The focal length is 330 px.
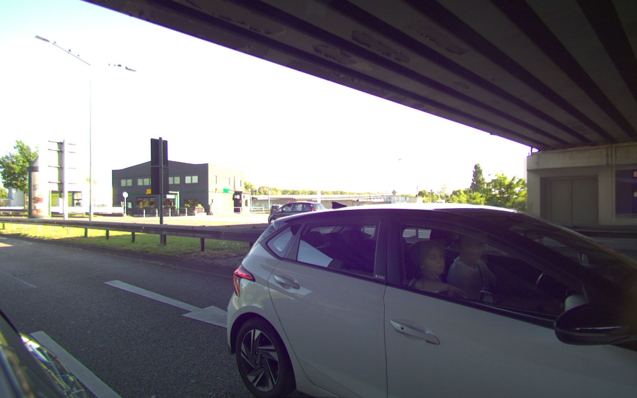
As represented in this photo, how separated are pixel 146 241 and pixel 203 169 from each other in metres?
37.3

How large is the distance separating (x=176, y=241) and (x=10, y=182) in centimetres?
4705

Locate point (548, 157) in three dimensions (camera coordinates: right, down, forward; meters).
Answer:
(14.83, -2.47, 20.85)

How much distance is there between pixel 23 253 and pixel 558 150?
2716 centimetres

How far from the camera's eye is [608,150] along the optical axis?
19007mm

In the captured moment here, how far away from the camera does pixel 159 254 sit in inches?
345

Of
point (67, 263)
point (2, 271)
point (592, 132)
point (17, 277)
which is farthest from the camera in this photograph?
point (592, 132)

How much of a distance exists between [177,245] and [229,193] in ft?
141

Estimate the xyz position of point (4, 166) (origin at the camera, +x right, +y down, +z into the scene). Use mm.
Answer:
(-39569, -3932, 42311)

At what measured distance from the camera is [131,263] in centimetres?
848

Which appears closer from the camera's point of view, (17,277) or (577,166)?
(17,277)

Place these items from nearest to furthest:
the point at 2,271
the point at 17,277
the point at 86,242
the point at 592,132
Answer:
the point at 17,277, the point at 2,271, the point at 86,242, the point at 592,132

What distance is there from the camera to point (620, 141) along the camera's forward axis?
63.0 ft

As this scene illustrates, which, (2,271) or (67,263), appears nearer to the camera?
(2,271)

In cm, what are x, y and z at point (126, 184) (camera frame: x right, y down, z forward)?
(-2975, -209, 5254)

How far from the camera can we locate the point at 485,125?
1527cm

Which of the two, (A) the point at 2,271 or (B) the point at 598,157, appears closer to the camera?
(A) the point at 2,271

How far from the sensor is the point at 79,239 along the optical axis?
1316 cm

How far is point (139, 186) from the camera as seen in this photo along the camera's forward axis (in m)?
51.6

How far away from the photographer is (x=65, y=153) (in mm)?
20932

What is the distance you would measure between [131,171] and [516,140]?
52.1 metres

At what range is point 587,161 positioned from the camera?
1963cm

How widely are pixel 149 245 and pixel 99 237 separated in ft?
17.6
